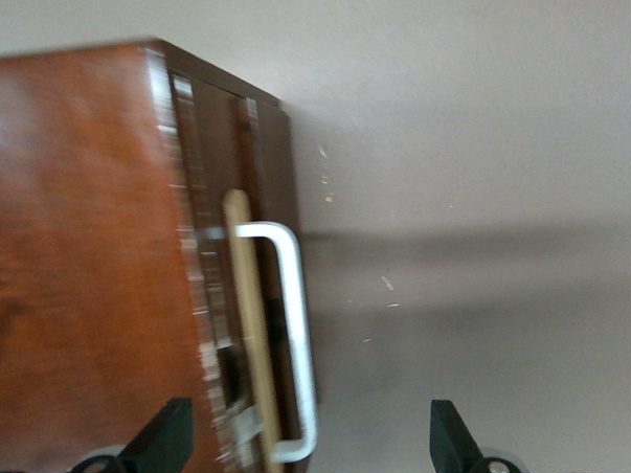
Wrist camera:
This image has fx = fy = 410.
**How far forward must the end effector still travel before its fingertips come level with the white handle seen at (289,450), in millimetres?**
93 millimetres forward.

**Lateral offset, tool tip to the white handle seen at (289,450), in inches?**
Approximately 0.9 inches left.

